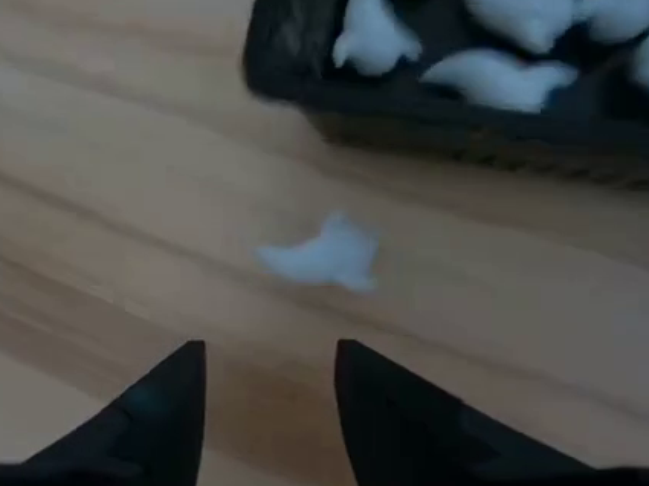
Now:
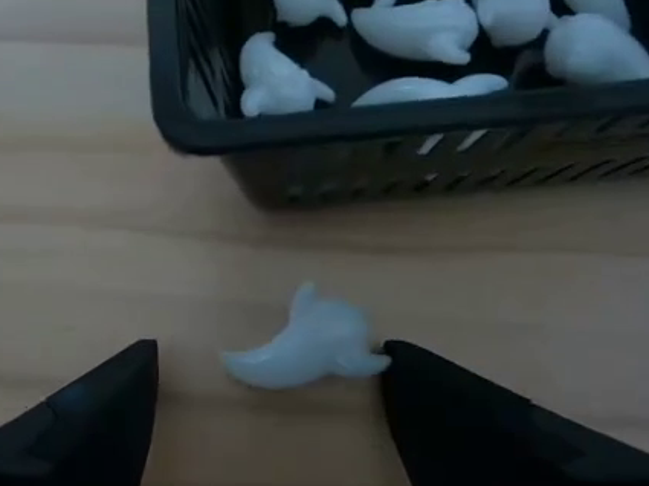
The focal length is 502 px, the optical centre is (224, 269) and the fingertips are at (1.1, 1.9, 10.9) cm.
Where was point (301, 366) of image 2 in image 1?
[312, 272]
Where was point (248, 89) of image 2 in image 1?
[345, 32]
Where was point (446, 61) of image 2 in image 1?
[529, 48]
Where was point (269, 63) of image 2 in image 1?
[372, 12]
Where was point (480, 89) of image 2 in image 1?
[543, 89]
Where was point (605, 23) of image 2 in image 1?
out of view
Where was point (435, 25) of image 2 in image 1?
[531, 8]
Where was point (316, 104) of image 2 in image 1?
[399, 61]
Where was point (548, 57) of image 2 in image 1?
[634, 62]
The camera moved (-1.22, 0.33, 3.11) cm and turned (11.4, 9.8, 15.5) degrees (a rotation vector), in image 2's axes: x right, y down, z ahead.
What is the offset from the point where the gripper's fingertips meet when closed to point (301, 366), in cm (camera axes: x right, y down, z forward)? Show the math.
Same point in image 1: (312, 272)
Lens distortion: small
With the camera's turn undone = (312, 272) rotated by (-11.4, -9.8, -15.5) degrees = (238, 359)
Shift in x = 238 − 301 = -63 px
Pixels from centre = 238 − 224 = 14 px
Depth = (focal length × move right − pixels from centre × move ahead) / shift = (502 × (-1.22) − 14 × 3.11) / (-63) = (-612.44 − 43.54) / (-63) = -655.98 / (-63) = 10.4 cm
Right of the camera = (x − centre x) × depth / focal length = (301 − 224) × 10.4 / 502 = 1.6 cm
Down from the camera = (y − centre y) × depth / focal length = (366 − 269) × 10.4 / 502 = 2.0 cm
From the fingertips = (right, down, depth) − fingertips = (1.6, 2.0, 10.4) − (1.1, 1.9, 10.9) = (0.5, 0.1, -0.5) cm
Between the fingers? yes
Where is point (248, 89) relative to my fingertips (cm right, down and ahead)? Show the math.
Same point in image 1: (345, 32)
Lens distortion: small
With the camera's turn undone = (345, 32) rotated by (-11.4, -9.8, -15.5) degrees = (204, 137)
Shift in y = 137 − 89 = 48 px
Pixels from centre = 137 − 269 = -132 px
Depth = (focal length × move down − pixels from centre × move ahead) / shift = (502 × 0.33 − (-132) × 3.11) / 48 = (165.66 − (-410.52)) / 48 = 576.18 / 48 = 12.0 cm
Right of the camera = (x − centre x) × depth / focal length = (248 − 224) × 12.0 / 502 = 0.6 cm
Down from the camera = (y − centre y) × depth / focal length = (89 − 269) × 12.0 / 502 = -4.3 cm
From the fingertips = (right, down, depth) − fingertips = (0.6, -4.3, 12.0) − (1.1, 1.9, 10.9) = (-0.5, -6.2, 1.1) cm
Between the fingers? no
